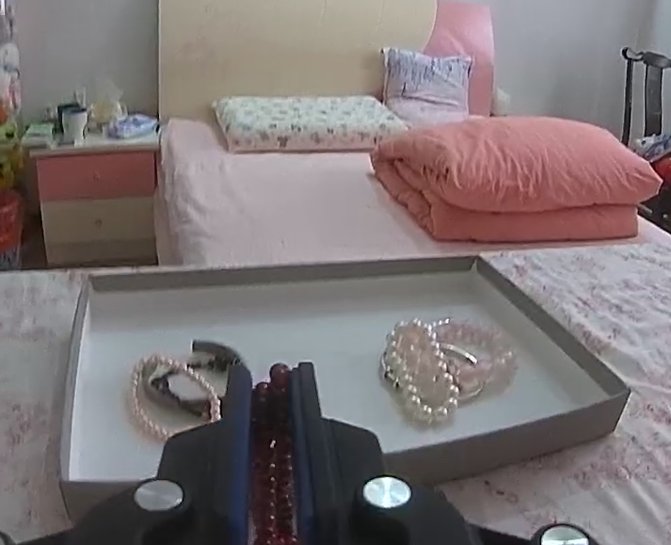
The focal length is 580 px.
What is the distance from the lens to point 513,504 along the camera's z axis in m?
0.289

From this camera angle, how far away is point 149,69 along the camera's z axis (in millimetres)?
2149

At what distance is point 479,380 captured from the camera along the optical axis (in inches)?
15.09

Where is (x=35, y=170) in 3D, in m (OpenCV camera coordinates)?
(-1.068, -0.359, 1.847)

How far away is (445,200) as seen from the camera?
1361mm

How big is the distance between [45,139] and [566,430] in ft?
6.693

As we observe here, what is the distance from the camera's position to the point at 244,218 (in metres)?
1.426

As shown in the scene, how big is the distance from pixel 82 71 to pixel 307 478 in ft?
7.752

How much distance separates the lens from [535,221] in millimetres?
1405

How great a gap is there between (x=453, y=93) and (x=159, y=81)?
1.233 meters

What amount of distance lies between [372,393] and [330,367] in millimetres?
36

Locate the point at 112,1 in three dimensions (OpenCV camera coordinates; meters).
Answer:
(-0.862, -1.070, 1.979)

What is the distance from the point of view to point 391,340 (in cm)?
40.2

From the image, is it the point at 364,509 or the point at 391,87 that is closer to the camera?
the point at 364,509

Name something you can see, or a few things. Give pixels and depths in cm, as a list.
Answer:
- grey tray [537, 428]: 30.2 cm

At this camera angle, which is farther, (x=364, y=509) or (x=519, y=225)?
(x=519, y=225)

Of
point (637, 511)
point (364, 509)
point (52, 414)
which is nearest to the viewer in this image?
point (364, 509)

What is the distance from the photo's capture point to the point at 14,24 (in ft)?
6.117
